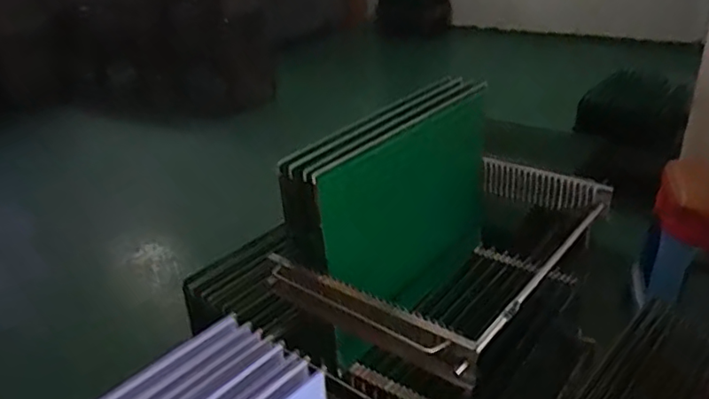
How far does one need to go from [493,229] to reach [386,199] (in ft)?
1.26

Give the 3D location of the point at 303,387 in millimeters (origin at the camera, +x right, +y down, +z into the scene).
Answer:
(-70, 257, 818)

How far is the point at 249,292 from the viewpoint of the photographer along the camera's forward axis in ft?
4.08

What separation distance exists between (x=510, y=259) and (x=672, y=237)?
1.421 feet

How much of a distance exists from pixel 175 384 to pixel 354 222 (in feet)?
1.40

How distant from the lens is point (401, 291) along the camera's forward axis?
48.32 inches

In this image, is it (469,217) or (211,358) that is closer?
(211,358)

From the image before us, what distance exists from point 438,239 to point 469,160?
20.3 centimetres

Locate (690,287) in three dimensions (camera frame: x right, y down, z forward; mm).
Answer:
(856, 224, 1515)

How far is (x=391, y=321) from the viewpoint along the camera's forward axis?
34.81 inches

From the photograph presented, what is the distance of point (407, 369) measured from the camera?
1.09 meters

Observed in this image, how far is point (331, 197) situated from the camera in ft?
3.37

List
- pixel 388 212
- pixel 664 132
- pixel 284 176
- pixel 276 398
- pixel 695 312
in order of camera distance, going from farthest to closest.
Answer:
pixel 664 132 > pixel 695 312 > pixel 388 212 > pixel 284 176 > pixel 276 398

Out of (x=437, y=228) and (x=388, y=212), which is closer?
(x=388, y=212)

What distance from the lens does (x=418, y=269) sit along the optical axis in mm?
1247

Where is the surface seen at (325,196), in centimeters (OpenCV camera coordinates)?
(-4.9, -0.5, 101.9)

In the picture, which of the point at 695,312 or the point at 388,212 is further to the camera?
the point at 695,312

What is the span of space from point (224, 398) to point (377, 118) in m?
0.54

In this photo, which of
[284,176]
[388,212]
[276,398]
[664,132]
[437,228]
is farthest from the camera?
[664,132]

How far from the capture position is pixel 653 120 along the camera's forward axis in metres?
2.30

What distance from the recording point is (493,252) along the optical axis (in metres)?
1.42

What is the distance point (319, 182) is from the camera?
97.9 centimetres

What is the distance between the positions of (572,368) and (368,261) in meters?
0.57
